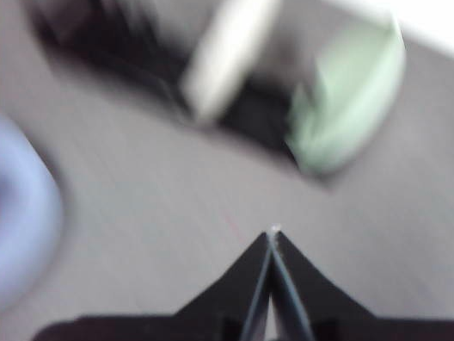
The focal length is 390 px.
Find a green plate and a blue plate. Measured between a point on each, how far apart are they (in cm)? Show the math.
Green plate: at (344, 100), depth ≈ 49.2 cm
Blue plate: at (17, 220), depth ≈ 41.2 cm
Offset across the image ≈ 38.7 cm
Depth offset = 49.2 - 41.2 = 8.0 cm
Total distance = √(offset across the image² + depth offset²) = √(38.7² + 8.0²) = 39.5 cm
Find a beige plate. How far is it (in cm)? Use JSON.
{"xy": [228, 39], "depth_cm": 38.6}
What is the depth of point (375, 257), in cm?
51.2
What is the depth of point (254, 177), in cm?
52.2
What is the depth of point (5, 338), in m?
0.36
